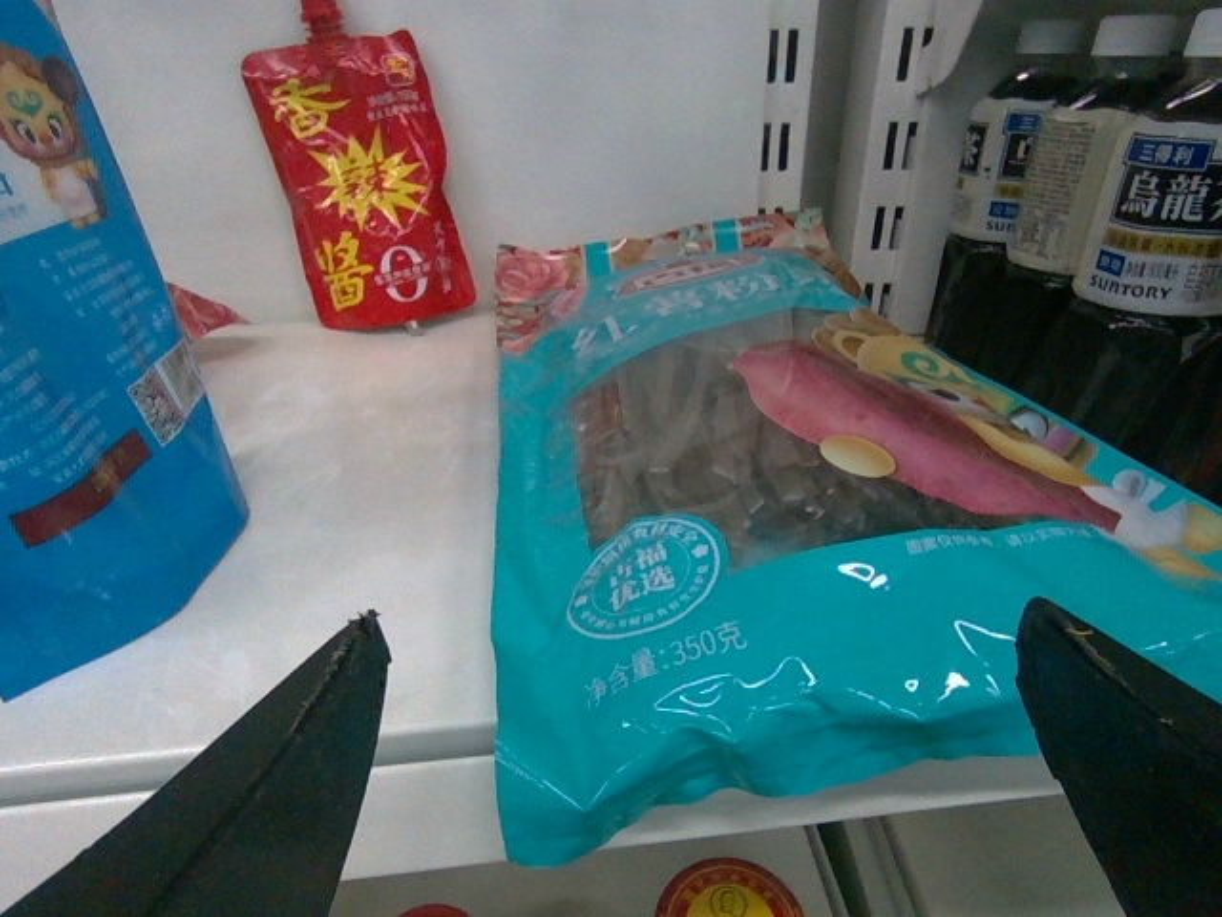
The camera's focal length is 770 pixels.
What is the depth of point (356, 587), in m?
0.24
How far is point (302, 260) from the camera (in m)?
0.43
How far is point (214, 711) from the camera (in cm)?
19.7
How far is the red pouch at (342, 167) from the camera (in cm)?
41.2
